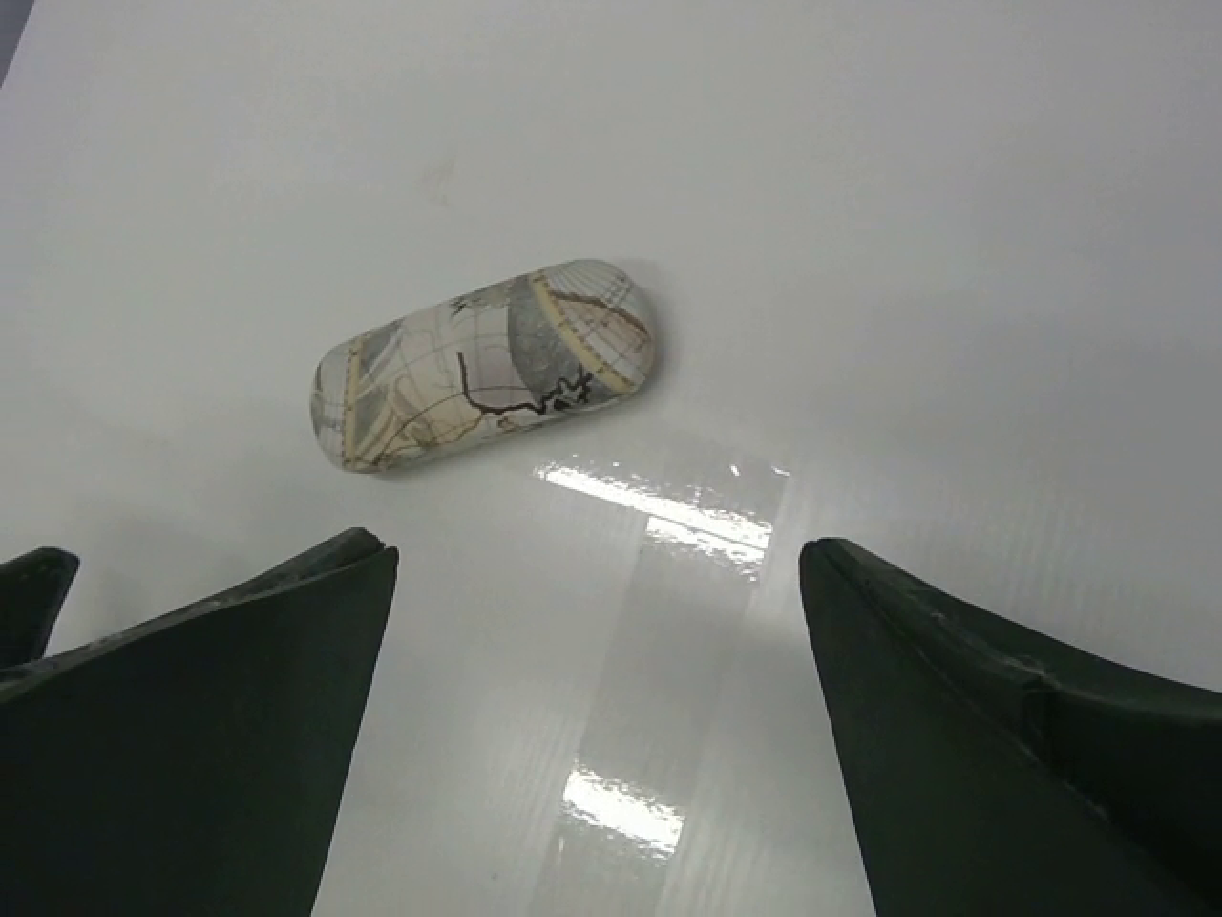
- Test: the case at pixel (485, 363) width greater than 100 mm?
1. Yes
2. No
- 2. No
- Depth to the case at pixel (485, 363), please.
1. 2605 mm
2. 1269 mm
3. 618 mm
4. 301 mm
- 4. 301 mm
